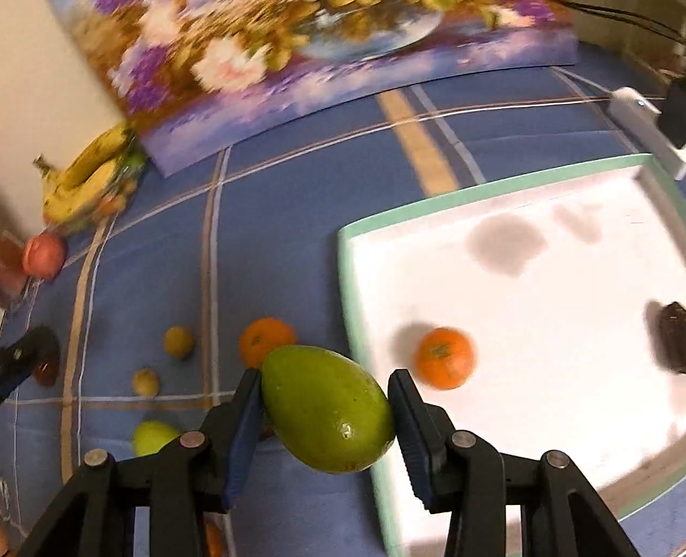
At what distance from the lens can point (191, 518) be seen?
46mm

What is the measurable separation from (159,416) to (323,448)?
0.691 ft

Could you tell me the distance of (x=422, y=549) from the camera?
14.2 centimetres

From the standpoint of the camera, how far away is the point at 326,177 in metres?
0.29

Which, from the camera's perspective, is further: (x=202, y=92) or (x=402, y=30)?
(x=202, y=92)

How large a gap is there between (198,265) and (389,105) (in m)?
0.26

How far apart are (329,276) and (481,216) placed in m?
0.12

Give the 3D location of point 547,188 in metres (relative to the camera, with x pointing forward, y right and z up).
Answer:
(0.212, 0.156, 0.070)

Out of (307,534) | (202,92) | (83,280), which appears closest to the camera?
(307,534)

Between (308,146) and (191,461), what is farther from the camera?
(308,146)

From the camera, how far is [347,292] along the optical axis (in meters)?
0.20

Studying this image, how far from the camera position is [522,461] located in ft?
0.23

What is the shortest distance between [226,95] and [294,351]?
1.101ft

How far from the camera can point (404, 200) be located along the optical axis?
25.1 centimetres

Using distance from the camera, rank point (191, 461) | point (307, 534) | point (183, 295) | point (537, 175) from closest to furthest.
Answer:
point (191, 461), point (307, 534), point (537, 175), point (183, 295)

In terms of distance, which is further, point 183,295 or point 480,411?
point 183,295

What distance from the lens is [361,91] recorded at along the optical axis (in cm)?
33.6

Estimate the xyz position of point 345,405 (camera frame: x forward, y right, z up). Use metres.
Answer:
(0.092, 0.001, -0.037)

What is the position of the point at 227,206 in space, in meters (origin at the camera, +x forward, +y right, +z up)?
(0.311, -0.115, 0.073)

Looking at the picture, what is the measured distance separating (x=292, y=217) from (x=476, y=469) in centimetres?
24.8

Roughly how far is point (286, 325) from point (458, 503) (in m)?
0.17

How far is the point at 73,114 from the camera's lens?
33.1cm

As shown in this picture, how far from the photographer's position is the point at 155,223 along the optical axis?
0.34 meters
